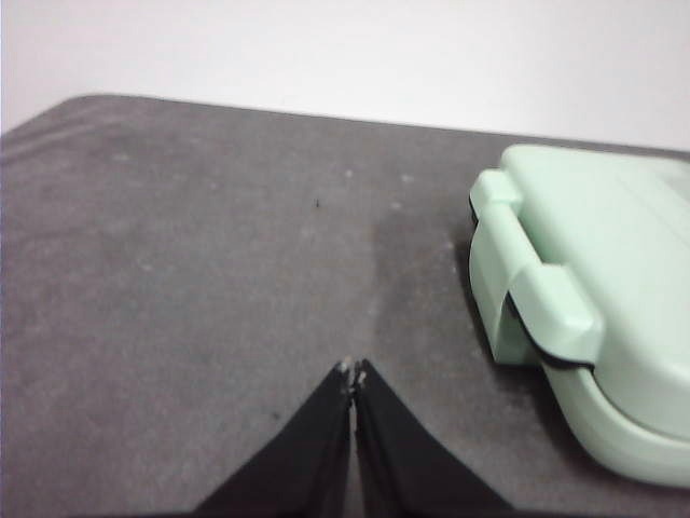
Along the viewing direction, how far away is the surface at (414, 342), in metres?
0.312 m.
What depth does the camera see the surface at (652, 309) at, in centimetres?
21.4 cm.
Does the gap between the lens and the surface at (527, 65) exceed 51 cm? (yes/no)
Yes.
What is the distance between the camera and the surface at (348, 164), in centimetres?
55.1 cm.
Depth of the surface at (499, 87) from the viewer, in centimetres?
67.2 cm.
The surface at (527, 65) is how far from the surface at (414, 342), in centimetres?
50.3 cm.
